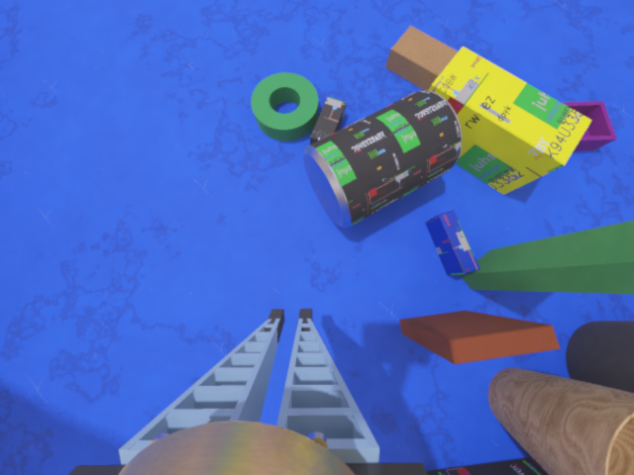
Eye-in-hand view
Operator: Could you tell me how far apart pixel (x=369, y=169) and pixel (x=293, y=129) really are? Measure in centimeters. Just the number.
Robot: 10.8
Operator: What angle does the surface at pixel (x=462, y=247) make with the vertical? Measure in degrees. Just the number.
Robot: 90
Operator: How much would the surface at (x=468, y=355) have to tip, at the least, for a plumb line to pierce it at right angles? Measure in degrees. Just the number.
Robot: 1
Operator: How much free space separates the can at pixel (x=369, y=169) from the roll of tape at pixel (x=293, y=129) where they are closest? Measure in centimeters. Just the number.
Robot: 4.3
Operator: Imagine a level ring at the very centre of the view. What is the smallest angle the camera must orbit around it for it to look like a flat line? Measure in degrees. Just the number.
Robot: 78
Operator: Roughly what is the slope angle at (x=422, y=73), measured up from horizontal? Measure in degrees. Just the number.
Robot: 89
